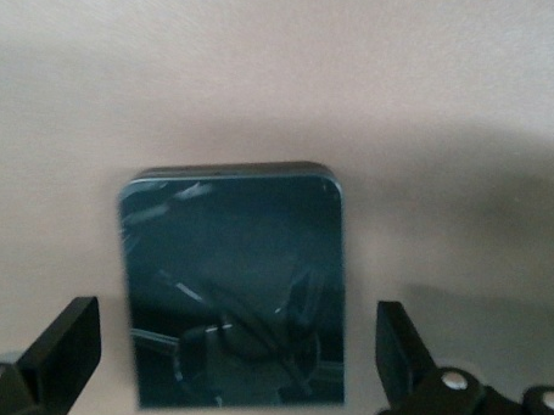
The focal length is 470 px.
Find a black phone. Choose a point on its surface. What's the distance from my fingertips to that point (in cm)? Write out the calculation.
Where the fingertips would meet: pixel (242, 312), depth ≈ 16.4 cm
Black phone: pixel (233, 285), depth ≈ 15.5 cm
Ahead = object depth - fingertip depth = 15.5 - 16.4 = -0.9 cm
Right of the fingertips ≈ -0.2 cm
Down from the fingertips ≈ -1.2 cm
Straight-line distance = √(ahead² + right² + down²) = √((-0.9)² + (-0.2)² + (-1.2)²) = 1.5 cm
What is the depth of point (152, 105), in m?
0.163
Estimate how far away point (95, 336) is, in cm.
14.7
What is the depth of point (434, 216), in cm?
16.8
